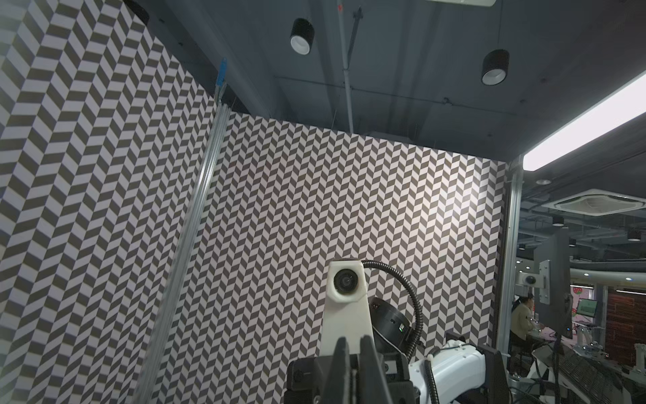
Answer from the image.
### Straight-line distance, pixel column 269, row 223 to pixel column 98, row 120, in cm? Roughly is fine.
They're about 43 centimeters apart.

### Estimate the distance between the camera and pixel column 98, row 120. I need it in cm. Roughly is fine.
Somewhere near 47 centimeters.

### What distance is pixel column 269, row 223 from the camera at, in cm? Roughly is fine.
That's 75 centimeters.

### Pixel column 141, row 338: less than 100 centimeters from camera?
Yes

### Say whether pixel column 201, row 26 sits closer to the lens than pixel column 84, row 66 does.
No

### Work out how far pixel column 599, row 382 is from the camera's viewpoint. I need it in cm. Roughly is fine.
About 54 centimeters.

